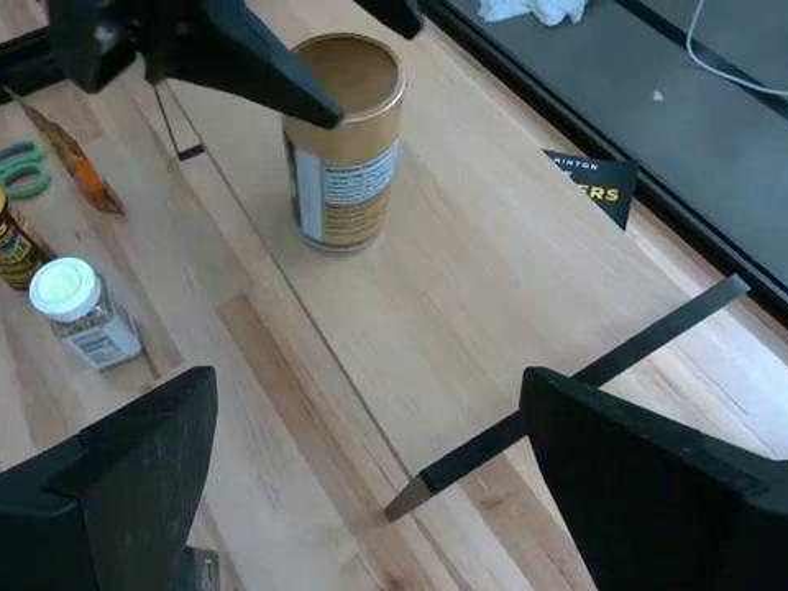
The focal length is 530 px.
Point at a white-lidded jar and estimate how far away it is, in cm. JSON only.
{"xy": [69, 294], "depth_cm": 35.8}
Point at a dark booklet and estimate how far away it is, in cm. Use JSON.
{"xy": [604, 178], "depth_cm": 49.8}
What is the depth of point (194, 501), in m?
0.093
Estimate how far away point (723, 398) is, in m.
0.427
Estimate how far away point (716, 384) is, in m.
0.432
